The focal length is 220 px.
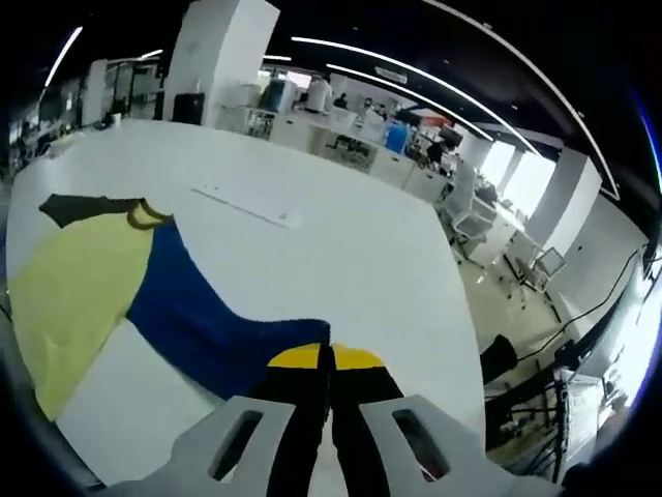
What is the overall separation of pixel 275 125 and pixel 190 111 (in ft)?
3.76

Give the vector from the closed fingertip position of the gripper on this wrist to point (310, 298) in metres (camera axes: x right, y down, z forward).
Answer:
(-0.037, 0.021, 0.204)

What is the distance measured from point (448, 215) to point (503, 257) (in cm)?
230.2

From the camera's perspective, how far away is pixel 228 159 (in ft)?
2.15

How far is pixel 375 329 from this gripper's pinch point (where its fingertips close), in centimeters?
21.4

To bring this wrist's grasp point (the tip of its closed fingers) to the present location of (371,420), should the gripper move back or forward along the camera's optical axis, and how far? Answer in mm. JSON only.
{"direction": "back", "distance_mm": 80}

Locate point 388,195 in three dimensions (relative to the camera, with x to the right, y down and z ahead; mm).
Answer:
(238, -213, 816)

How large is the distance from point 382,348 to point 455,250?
2399 mm

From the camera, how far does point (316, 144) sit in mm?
2690

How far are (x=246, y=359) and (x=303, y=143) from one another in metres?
2.36

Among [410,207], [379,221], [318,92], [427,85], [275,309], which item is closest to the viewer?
[275,309]

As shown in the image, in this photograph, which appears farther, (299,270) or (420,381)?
(299,270)

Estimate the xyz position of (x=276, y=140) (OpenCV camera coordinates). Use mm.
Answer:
(-565, -1215, 2178)

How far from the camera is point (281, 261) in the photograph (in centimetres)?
37.6

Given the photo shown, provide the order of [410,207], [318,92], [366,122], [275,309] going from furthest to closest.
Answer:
[318,92]
[366,122]
[410,207]
[275,309]

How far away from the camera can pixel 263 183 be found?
583 millimetres

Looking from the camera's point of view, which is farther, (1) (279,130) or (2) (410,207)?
(1) (279,130)

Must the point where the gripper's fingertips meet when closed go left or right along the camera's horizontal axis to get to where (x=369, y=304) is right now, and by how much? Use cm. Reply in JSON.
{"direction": "right", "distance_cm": 6.0}

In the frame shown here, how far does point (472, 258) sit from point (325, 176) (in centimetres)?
236.6

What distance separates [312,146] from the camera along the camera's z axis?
2611mm

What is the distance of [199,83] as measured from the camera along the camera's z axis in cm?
181.9

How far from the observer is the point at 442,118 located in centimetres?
475.6

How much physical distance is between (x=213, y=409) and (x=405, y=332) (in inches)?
11.94

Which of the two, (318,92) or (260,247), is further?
(318,92)

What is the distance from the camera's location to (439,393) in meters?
0.25

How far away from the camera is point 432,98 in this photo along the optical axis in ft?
14.67

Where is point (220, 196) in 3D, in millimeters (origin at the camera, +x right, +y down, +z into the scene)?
(-257, -128, 473)
